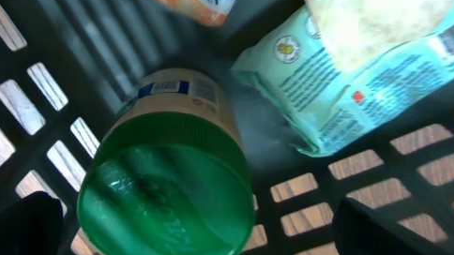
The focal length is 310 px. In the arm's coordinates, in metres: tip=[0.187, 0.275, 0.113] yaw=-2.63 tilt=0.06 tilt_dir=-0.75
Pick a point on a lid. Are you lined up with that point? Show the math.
Lid: pixel (165, 206)
Going straight down, the gripper lands at: (191, 205)
Gap right in the picture: about -0.009 m
Gap up in the picture: about -0.001 m
Picture right, in the arm's axes = (cos(yaw), sin(yaw)) = (cos(-2.63), sin(-2.63)) = (-0.872, -0.490)
Picture up, in the arm's axes = (-sin(yaw), cos(yaw)) = (0.490, -0.872)
Move = gap right * picture right + gap up * picture up = -0.009 * (-0.872, -0.490) + (-0.001) * (0.490, -0.872) = (0.007, 0.005) m
New position = tip + move = (0.187, 0.275) + (0.007, 0.005) = (0.194, 0.280) m
Distance to move = sqrt(0.007^2 + 0.005^2) = 0.009 m
Lined up (within 0.02 m)? 0.009 < 0.02, so yes
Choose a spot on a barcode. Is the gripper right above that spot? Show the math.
Barcode: pixel (204, 91)
Going straight down, the gripper lands at: (191, 205)
Gap right in the picture: about 0.004 m
Gap up in the picture: about 0.021 m
Picture right, in the arm's axes = (cos(yaw), sin(yaw)) = (cos(-2.63), sin(-2.63)) = (-0.872, -0.490)
Picture up, in the arm's axes = (-sin(yaw), cos(yaw)) = (0.490, -0.872)
Move = gap right * picture right + gap up * picture up = 0.004 * (-0.872, -0.490) + 0.021 * (0.490, -0.872) = (0.007, -0.020) m
New position = tip + move = (0.187, 0.275) + (0.007, -0.020) = (0.194, 0.255) m
Distance to move = sqrt(0.007^2 + (-0.020)^2) = 0.021 m
Lined up (within 0.02 m)? 0.021 >= 0.02, so no
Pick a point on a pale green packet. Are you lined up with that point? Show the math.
Pale green packet: pixel (336, 103)
Going straight down, the gripper lands at: (191, 205)
Gap right in the picture: about 0.069 m
Gap up in the picture: about 0.011 m
Picture right, in the arm's axes = (cos(yaw), sin(yaw)) = (cos(-2.63), sin(-2.63)) = (-0.872, -0.490)
Picture up, in the arm's axes = (-sin(yaw), cos(yaw)) = (0.490, -0.872)
Move = gap right * picture right + gap up * picture up = 0.069 * (-0.872, -0.490) + 0.011 * (0.490, -0.872) = (-0.055, -0.043) m
New position = tip + move = (0.187, 0.275) + (-0.055, -0.043) = (0.132, 0.232) m
Distance to move = sqrt((-0.055)^2 + (-0.043)^2) = 0.070 m
Lined up (within 0.02 m)? 0.070 >= 0.02, so no
